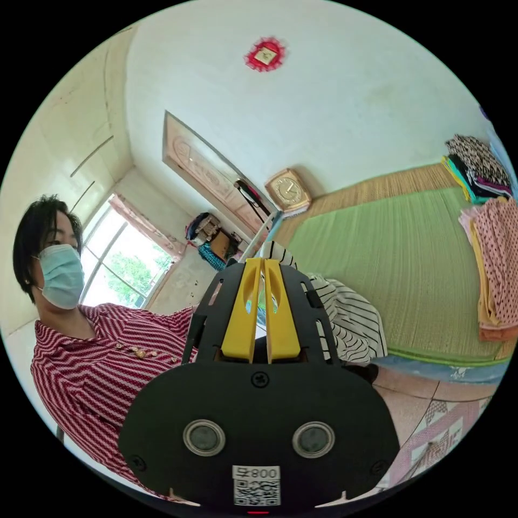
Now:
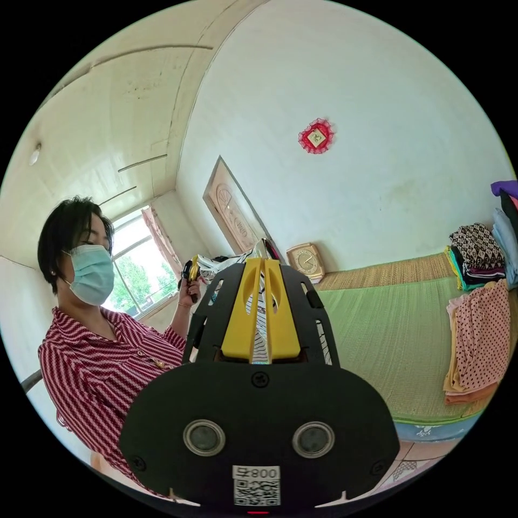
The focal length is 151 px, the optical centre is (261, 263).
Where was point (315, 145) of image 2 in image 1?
[266, 63]
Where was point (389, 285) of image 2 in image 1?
[387, 198]
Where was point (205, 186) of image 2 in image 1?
[161, 148]
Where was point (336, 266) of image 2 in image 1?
[322, 189]
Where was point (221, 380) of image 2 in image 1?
on the gripper
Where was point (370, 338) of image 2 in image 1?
[378, 258]
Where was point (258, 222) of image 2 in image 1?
[226, 163]
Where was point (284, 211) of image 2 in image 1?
[250, 141]
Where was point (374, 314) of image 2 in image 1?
[376, 231]
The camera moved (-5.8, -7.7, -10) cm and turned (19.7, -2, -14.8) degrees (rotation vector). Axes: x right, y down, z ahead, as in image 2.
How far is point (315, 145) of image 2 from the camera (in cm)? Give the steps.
In image 1: (266, 63)
Lens distortion: too large to triangulate
Depth ≈ 76.5 cm
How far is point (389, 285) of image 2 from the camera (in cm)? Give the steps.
In image 1: (387, 198)
Lens distortion: too large to triangulate
Depth ≈ 65.7 cm
